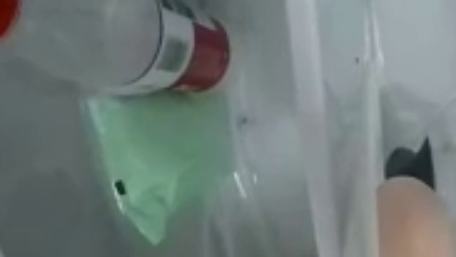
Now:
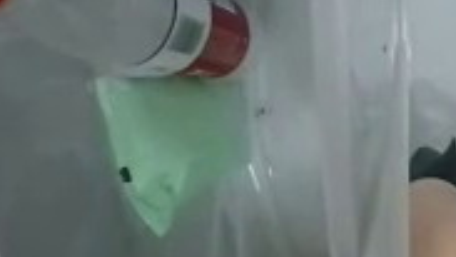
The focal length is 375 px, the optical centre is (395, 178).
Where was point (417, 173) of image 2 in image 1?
[392, 172]
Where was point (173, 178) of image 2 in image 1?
[164, 189]
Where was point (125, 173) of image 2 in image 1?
[120, 186]
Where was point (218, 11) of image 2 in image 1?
[199, 29]
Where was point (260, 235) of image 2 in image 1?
[248, 240]
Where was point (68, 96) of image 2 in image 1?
[55, 114]
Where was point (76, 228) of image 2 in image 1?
[69, 242]
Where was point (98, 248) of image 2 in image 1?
out of view
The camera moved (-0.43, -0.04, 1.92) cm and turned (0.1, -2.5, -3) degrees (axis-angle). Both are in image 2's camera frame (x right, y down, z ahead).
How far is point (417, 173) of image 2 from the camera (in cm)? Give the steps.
Match in image 1: (392, 172)
Lens distortion: small
With the camera's turn undone = (392, 172) rotated by (-0.1, 2.5, 3) degrees = (409, 173)
Disparity in x = 409 - 417 = -8 px, too small to triangulate
Estimated depth ≈ 28.1 cm
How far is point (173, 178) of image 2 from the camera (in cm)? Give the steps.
Match in image 1: (164, 189)
Lens distortion: too large to triangulate
Estimated depth ≈ 22.5 cm
